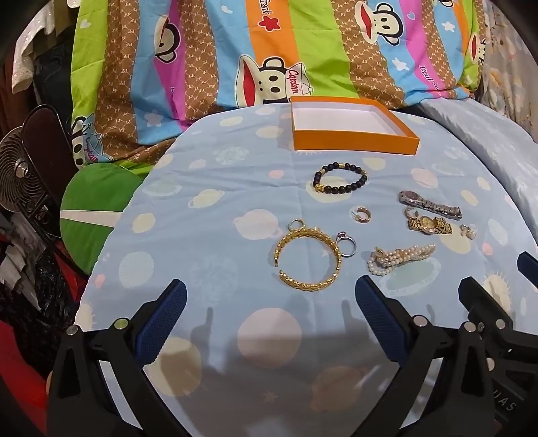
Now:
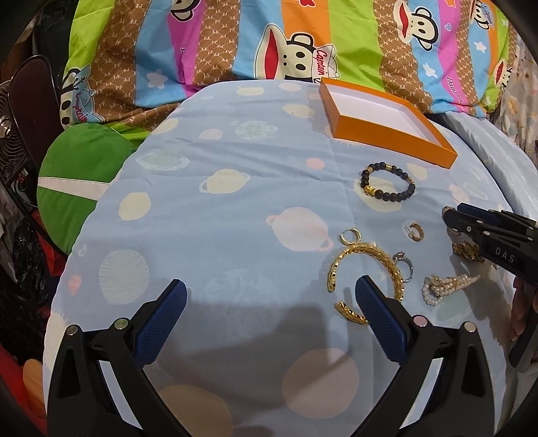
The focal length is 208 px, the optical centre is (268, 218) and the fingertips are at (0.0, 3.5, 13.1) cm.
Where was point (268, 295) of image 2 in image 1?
[231, 271]
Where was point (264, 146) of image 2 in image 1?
[236, 168]
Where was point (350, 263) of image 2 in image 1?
[296, 245]
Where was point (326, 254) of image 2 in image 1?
[275, 239]
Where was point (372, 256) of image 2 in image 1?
[315, 238]
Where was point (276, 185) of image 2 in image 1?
[243, 195]
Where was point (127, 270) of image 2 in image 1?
[139, 265]
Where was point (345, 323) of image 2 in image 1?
[286, 288]
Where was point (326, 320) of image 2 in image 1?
[271, 286]
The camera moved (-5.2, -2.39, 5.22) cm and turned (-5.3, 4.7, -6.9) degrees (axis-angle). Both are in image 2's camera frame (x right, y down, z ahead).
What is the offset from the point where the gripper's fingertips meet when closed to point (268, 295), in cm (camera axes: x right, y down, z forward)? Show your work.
In image 1: (231, 271)
Lens distortion: small
Without the rotation = (231, 271) rotated by (5.3, -4.7, 6.9) degrees = (209, 246)
Shift in x = 209 − 268 = -59 px
Pixels from centre = 209 − 268 = -59 px
Depth = (focal length × move right − pixels from centre × move ahead) ÷ shift = (208 × (-5.2) − (-59) × 5.22) ÷ (-59) = (-1081.6 − (-307.98)) ÷ (-59) = -773.62 ÷ (-59) = 13.1 cm
Right of the camera ≈ 0.0 cm
Down from the camera ≈ 5.2 cm
Offset = (right, down, depth) − fingertips = (0.0, 5.2, 13.1) − (0.0, 3.5, 13.1) = (0.0, 1.7, 0.0) cm
Between the fingers? maybe
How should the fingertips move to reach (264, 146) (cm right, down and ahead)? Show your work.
In image 1: (236, 168)
Lens distortion: small
Without the rotation = (236, 168) rotated by (5.3, -4.7, 6.9) degrees = (225, 141)
Shift in x = 225 − 264 = -39 px
Pixels from centre = 225 − 268 = -43 px
Depth = (focal length × move right − pixels from centre × move ahead) ÷ shift = (208 × (-5.2) − (-43) × 5.22) ÷ (-39) = (-1081.6 − (-224.46)) ÷ (-39) = -857.14 ÷ (-39) = 22.0 cm
Right of the camera ≈ -0.5 cm
Down from the camera ≈ -7.9 cm
Offset = (right, down, depth) − fingertips = (-0.5, -7.9, 22.0) − (0.0, 3.5, 13.1) = (-0.5, -11.4, 8.9) cm
Between the fingers? no
